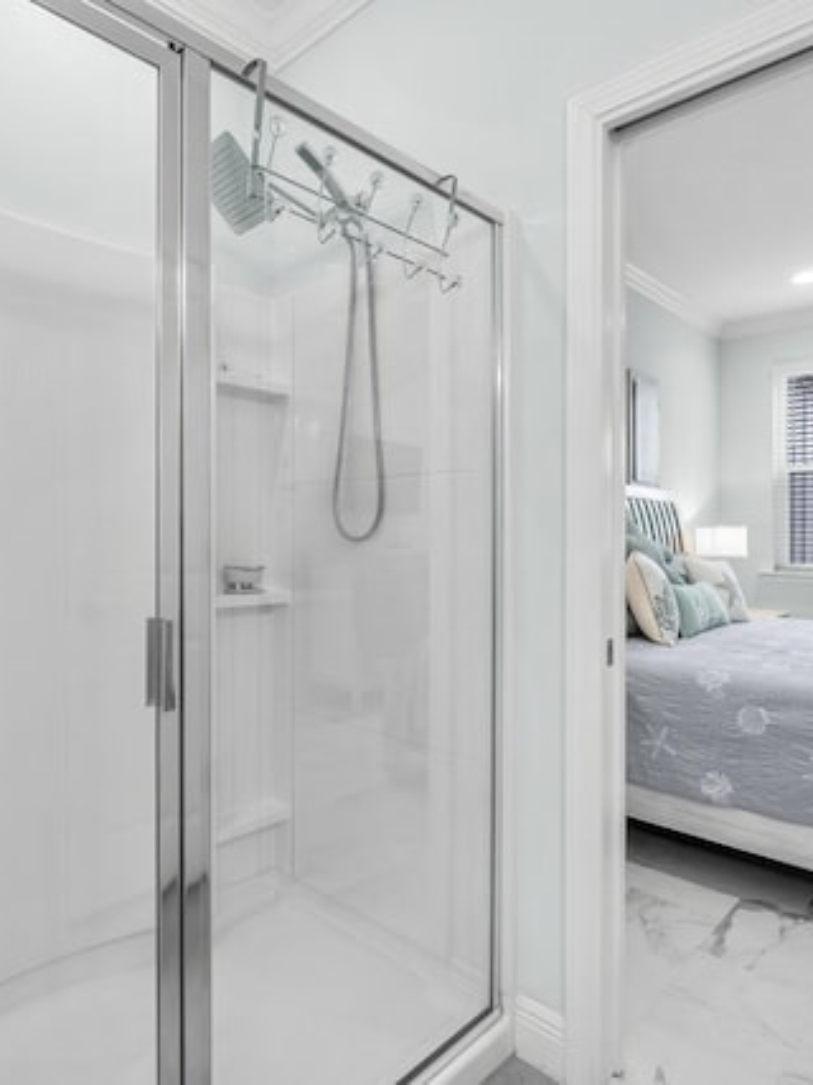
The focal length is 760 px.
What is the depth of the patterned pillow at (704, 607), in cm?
356.9
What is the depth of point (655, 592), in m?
3.24
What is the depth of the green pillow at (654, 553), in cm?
374.3
